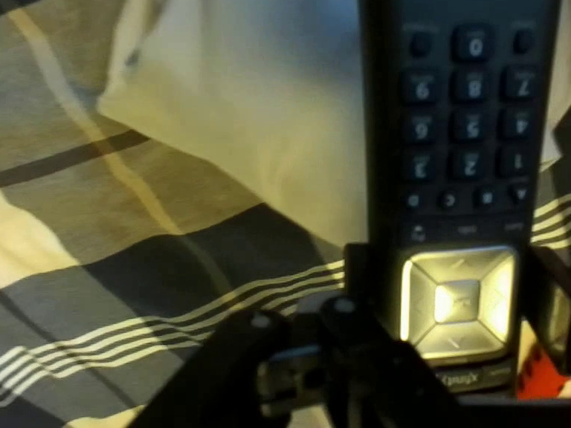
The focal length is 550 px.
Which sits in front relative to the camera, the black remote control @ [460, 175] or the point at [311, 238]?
black remote control @ [460, 175]
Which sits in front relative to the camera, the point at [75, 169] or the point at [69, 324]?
point at [75, 169]
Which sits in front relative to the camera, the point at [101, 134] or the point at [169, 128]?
point at [169, 128]
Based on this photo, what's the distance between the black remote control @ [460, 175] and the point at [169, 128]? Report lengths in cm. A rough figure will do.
16
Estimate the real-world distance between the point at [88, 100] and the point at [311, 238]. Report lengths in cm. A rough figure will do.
15
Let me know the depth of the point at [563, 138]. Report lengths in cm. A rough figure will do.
28
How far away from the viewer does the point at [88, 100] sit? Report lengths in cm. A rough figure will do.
30
